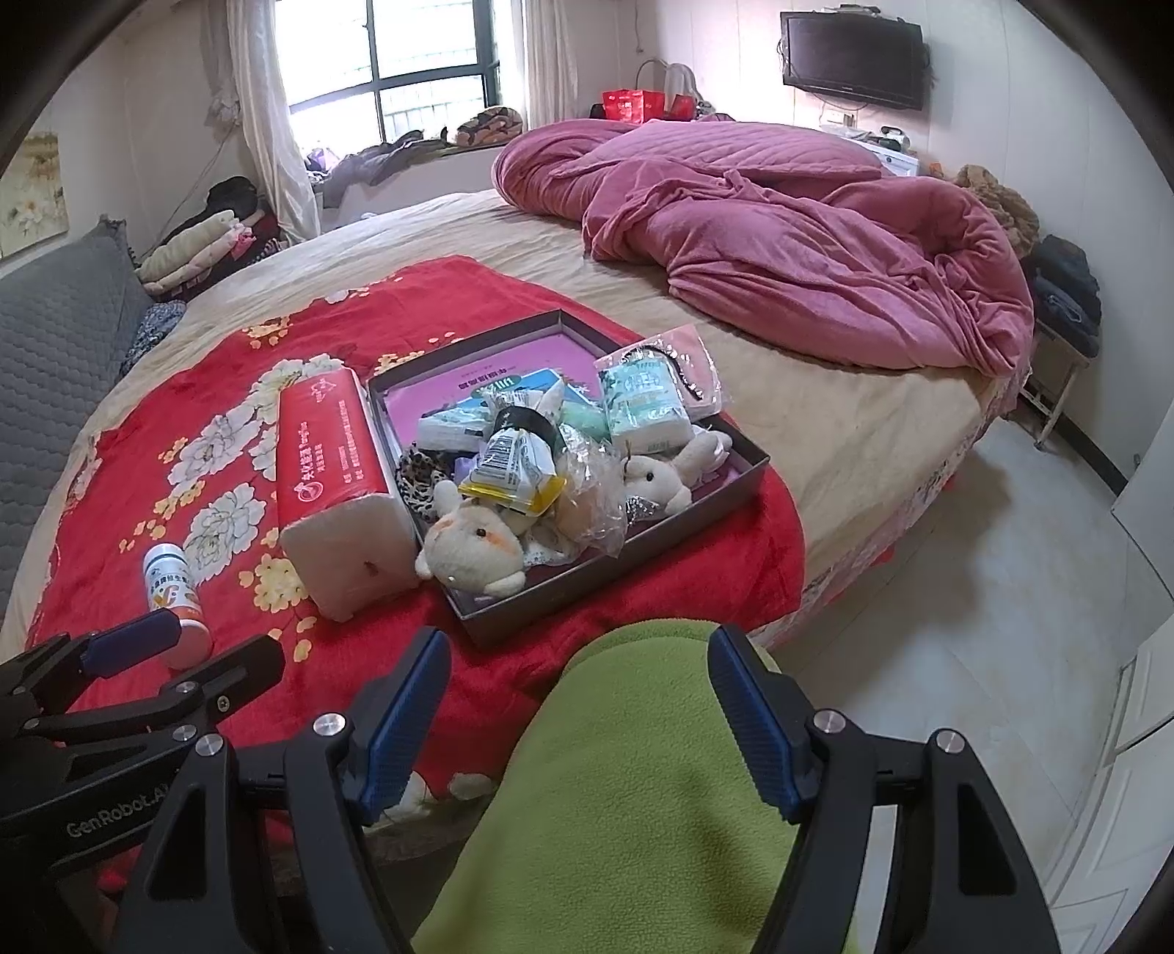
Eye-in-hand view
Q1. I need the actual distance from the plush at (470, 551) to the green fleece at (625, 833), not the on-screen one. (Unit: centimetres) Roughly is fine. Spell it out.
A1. Fifteen centimetres

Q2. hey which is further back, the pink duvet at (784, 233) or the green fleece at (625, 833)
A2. The pink duvet

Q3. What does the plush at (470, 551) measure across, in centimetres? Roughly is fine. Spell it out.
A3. Five centimetres

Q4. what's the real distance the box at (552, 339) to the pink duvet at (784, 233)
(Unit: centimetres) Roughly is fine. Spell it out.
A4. Thirty-two centimetres

